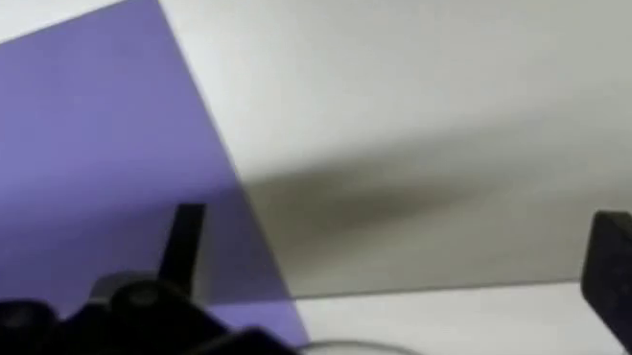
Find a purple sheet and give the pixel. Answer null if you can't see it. (x=35, y=130)
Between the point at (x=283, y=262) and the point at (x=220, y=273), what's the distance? around 5.0 cm
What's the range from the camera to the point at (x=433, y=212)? around 55.1 cm
